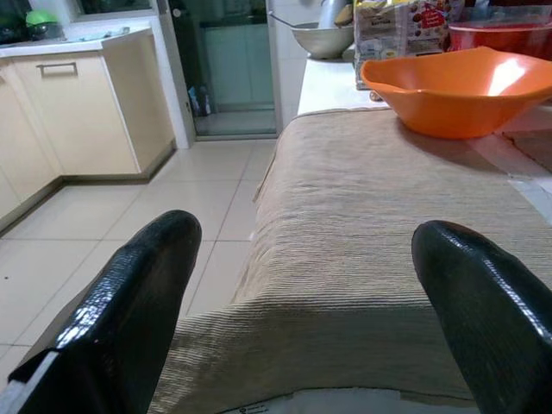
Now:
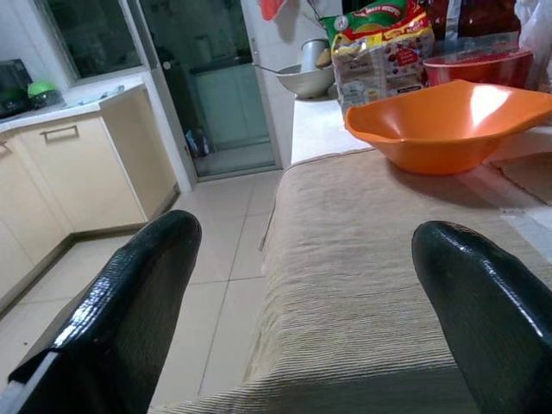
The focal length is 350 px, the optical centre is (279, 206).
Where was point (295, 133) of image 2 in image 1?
[304, 88]
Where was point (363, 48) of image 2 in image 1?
[388, 4]
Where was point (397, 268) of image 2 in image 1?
[397, 216]
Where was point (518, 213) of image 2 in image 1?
[526, 180]
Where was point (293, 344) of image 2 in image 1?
[283, 272]
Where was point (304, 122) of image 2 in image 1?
[314, 80]
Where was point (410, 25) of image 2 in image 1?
out of view
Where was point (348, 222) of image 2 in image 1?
[350, 171]
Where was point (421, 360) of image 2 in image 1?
[412, 297]
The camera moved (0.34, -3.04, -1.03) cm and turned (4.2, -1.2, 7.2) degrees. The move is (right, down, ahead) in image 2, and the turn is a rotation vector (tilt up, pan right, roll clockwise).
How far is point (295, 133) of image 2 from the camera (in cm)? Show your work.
Same point in image 1: (304, 88)
Lens distortion: small
Without the rotation = (304, 88) rotated by (-4.2, 1.2, -7.2) degrees = (298, 113)
Shift in y = 113 - 133 = -20 px
Pixels from centre = 113 - 206 = -93 px
Depth = (focal length * move down - pixels from centre * move ahead) / shift = (350 * (-3.04) - (-93) * (-1.03)) / (-20) = (-1064 - 95.79) / (-20) = -1159.79 / (-20) = 58.0 cm
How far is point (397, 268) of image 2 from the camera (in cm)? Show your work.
Same point in image 1: (397, 216)
Lens distortion: small
Without the rotation = (397, 216) rotated by (-4.2, 1.2, -7.2) degrees = (408, 226)
Shift in y = 226 - 268 = -42 px
Pixels from centre = 226 - 206 = 20 px
Depth = (focal length * move down - pixels from centre * move ahead) / shift = (350 * (-3.04) - 20 * (-1.03)) / (-42) = (-1064 - (-20.6)) / (-42) = -1043.4 / (-42) = 24.8 cm
